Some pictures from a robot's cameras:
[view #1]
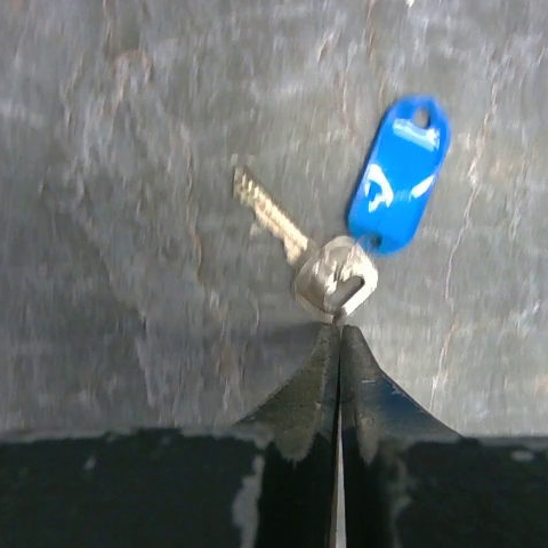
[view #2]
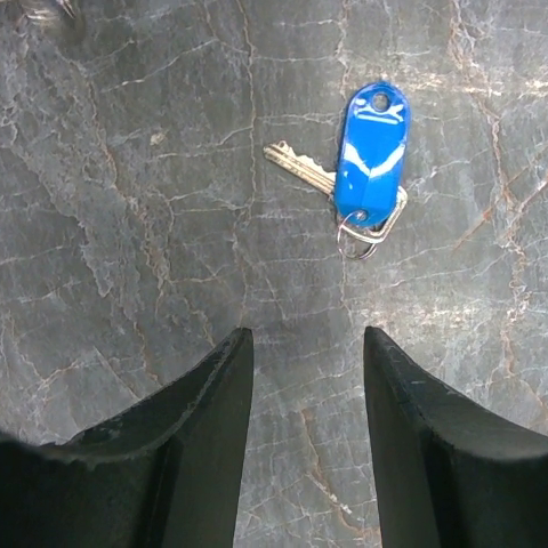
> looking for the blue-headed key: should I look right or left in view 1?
Right.
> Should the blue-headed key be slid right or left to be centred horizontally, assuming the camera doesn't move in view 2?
Left.
